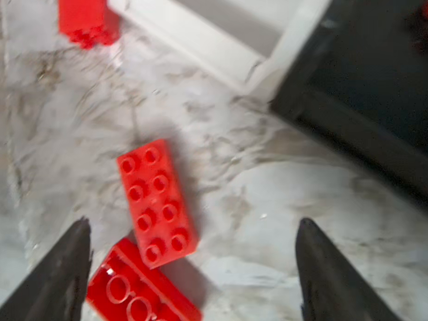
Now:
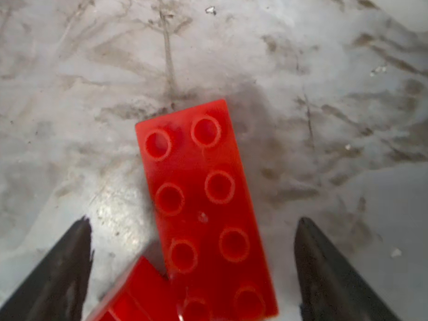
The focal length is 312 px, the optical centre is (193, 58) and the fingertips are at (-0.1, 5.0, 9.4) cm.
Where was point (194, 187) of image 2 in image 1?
[147, 186]
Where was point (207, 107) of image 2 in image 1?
[153, 143]
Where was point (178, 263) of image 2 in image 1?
[140, 228]
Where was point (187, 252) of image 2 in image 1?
[144, 221]
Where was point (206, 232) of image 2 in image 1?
[154, 209]
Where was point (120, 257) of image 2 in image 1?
[112, 242]
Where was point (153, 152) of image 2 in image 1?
[125, 170]
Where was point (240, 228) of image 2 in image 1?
[171, 204]
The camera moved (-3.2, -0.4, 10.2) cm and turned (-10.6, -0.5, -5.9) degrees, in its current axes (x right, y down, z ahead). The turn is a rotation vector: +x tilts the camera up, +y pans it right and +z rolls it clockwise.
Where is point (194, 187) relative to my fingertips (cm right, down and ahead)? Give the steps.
In image 1: (147, 186)
Lens distortion: small, but non-square pixels can throw off triangulation
Estimated depth ≈ 10.0 cm
Right of the camera ≈ 0.1 cm
Down from the camera ≈ 3.9 cm
Offset = (right, down, depth) - fingertips = (0.1, 3.9, 10.0) - (-0.1, 5.0, 9.4) = (0.2, -1.1, 0.6) cm
Would the fingertips close on that exact spot? maybe
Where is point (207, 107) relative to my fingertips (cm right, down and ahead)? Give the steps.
In image 1: (153, 143)
Lens distortion: small
Without the rotation = (153, 143) rotated by (10.6, 0.5, 5.9) degrees = (152, 79)
Shift in x = 152 - 207 = -55 px
Pixels from centre = 152 - 193 = -41 px
Depth = (focal length × move right - pixels from centre × move ahead) / shift = (312 × (-3.2) - (-41) × 10.2) / (-55) = (-998.4 - (-418.2)) / (-55) = -580.2 / (-55) = 10.5 cm
Right of the camera ≈ 0.5 cm
Down from the camera ≈ 1.5 cm
Offset = (right, down, depth) - fingertips = (0.5, 1.5, 10.5) - (-0.1, 5.0, 9.4) = (0.6, -3.5, 1.1) cm
Would the fingertips close on that exact spot? no
